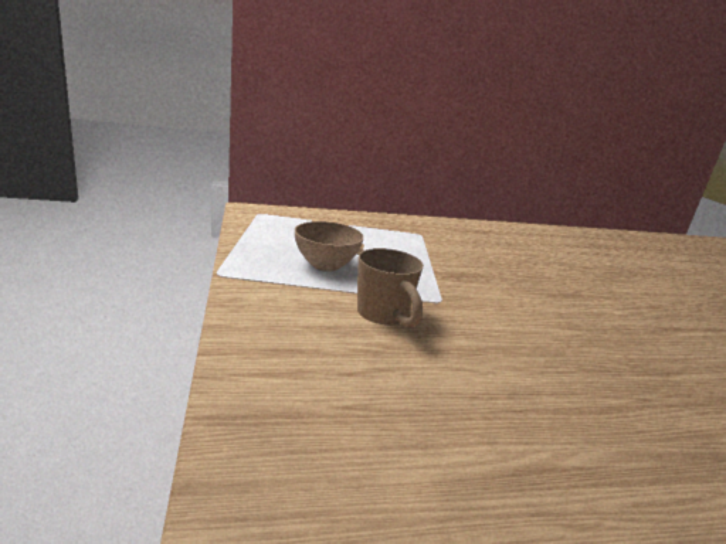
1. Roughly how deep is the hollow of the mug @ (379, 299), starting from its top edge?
58 millimeters
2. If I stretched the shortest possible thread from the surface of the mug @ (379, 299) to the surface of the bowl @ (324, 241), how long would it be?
51 millimeters
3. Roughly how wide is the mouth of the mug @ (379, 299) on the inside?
70 millimeters
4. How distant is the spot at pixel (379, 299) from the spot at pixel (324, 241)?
190 millimeters
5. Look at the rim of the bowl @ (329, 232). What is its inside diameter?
88 millimeters
